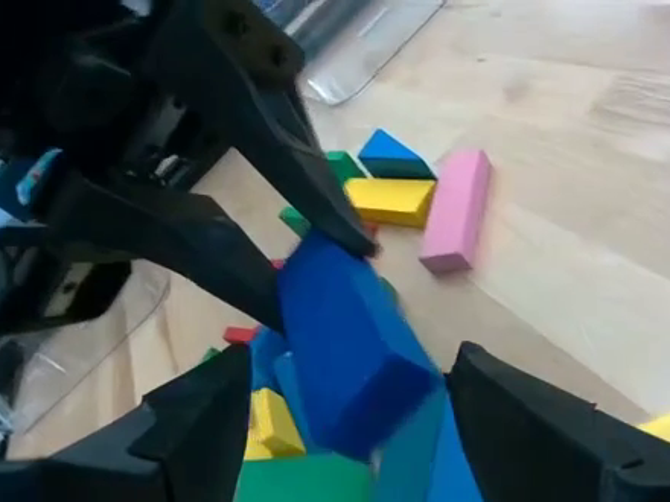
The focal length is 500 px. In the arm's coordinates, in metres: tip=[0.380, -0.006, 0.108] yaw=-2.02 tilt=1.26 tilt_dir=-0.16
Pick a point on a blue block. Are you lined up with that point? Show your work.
Blue block: pixel (370, 374)
Where the gripper would land, going straight down: (359, 359)
Gap right in the picture ≈ 0.010 m
Gap up in the picture ≈ -0.014 m
Picture right, in the arm's axes = (cos(yaw), sin(yaw)) = (cos(-2.02), sin(-2.02)) = (-0.434, -0.901)
Picture up, in the arm's axes = (-sin(yaw), cos(yaw)) = (0.901, -0.434)
Move = gap right · picture right + gap up · picture up = 0.010 · (-0.434, -0.901) + (-0.014) · (0.901, -0.434) = (-0.017, -0.003) m
Target = tip + move = (0.380, -0.006) + (-0.017, -0.003) = (0.363, -0.009) m
Distance to move = √((-0.017)² + (-0.003)²) = 0.017 m
Lined up (within 0.02 m)? 0.017 < 0.02, so yes
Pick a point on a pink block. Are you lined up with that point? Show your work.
Pink block: pixel (451, 235)
Where the gripper would land, going straight down: (359, 359)
Gap right in the picture ≈ -0.003 m
Gap up in the picture ≈ 0.132 m
Picture right, in the arm's axes = (cos(yaw), sin(yaw)) = (cos(-2.02), sin(-2.02)) = (-0.434, -0.901)
Picture up, in the arm's axes = (-sin(yaw), cos(yaw)) = (0.901, -0.434)
Move = gap right · picture right + gap up · picture up = -0.003 · (-0.434, -0.901) + 0.132 · (0.901, -0.434) = (0.120, -0.055) m
Target = tip + move = (0.380, -0.006) + (0.120, -0.055) = (0.500, -0.061) m
Distance to move = √(0.120² + (-0.055)²) = 0.132 m
Lined up (within 0.02 m)? 0.132 ≥ 0.02, so no
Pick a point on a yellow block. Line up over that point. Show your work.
Yellow block: pixel (390, 200)
Where the gripper would land, going straight down: (359, 359)
Gap right in the picture ≈ -0.031 m (measured in the arm's xy plane; from this camera angle, the point appears right of the landing spot)
Gap up in the picture ≈ 0.182 m
Picture right, in the arm's axes = (cos(yaw), sin(yaw)) = (cos(-2.02), sin(-2.02)) = (-0.434, -0.901)
Picture up, in the arm's axes = (-sin(yaw), cos(yaw)) = (0.901, -0.434)
Move = gap right · picture right + gap up · picture up = -0.031 · (-0.434, -0.901) + 0.182 · (0.901, -0.434) = (0.177, -0.051) m
Target = tip + move = (0.380, -0.006) + (0.177, -0.051) = (0.557, -0.057) m
Distance to move = √(0.177² + (-0.051)²) = 0.184 m
Lined up before the move (within 0.02 m)? 0.184 ≥ 0.02, so no
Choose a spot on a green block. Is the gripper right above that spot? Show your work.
Green block: pixel (302, 493)
Where the gripper would land, going straight down: (359, 359)
Gap right in the picture ≈ -0.103 m
Gap up in the picture ≈ 0.025 m (measured in the arm's xy plane; from this camera angle, the point appears below the landing spot)
Picture right, in the arm's axes = (cos(yaw), sin(yaw)) = (cos(-2.02), sin(-2.02)) = (-0.434, -0.901)
Picture up, in the arm's axes = (-sin(yaw), cos(yaw)) = (0.901, -0.434)
Move = gap right · picture right + gap up · picture up = -0.103 · (-0.434, -0.901) + 0.025 · (0.901, -0.434) = (0.067, 0.082) m
Target = tip + move = (0.380, -0.006) + (0.067, 0.082) = (0.447, 0.076) m
Distance to move = √(0.067² + 0.082²) = 0.106 m
Lined up (within 0.02 m)? 0.106 ≥ 0.02, so no
